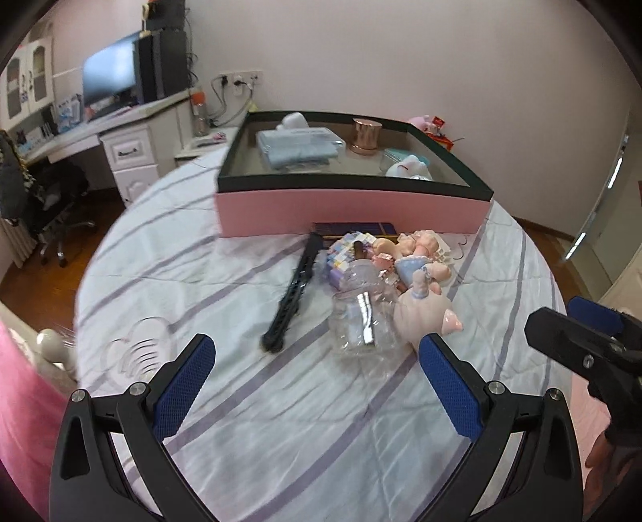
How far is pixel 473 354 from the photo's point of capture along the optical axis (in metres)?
0.147

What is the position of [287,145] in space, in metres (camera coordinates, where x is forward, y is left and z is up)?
(0.241, 0.029, 0.126)

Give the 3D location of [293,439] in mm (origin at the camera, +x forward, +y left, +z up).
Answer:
(107, 11, -93)

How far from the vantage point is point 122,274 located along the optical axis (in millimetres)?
167

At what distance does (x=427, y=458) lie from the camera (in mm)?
98

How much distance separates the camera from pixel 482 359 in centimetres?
14.3

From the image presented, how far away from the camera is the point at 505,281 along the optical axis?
19.9 centimetres

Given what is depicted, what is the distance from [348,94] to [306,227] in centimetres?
127.2

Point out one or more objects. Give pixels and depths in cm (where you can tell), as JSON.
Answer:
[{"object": "office chair", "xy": [51, 200]}, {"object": "white toy", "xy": [410, 166], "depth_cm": 23.7}, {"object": "clear heart-shaped dish", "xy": [137, 350]}, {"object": "clear plastic bottle", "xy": [360, 317]}, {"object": "monitor", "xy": [111, 80]}, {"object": "copper cup", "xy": [364, 135], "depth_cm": 33.7}]

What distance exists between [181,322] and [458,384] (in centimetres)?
16.2

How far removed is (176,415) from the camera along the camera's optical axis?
0.211 feet

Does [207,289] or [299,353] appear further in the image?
[207,289]

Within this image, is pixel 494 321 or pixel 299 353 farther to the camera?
pixel 494 321

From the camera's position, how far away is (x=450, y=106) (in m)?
1.084

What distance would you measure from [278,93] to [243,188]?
1272mm

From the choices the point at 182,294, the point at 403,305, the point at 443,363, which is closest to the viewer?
the point at 443,363

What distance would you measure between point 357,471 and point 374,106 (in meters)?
1.478

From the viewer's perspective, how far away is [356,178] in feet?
0.621
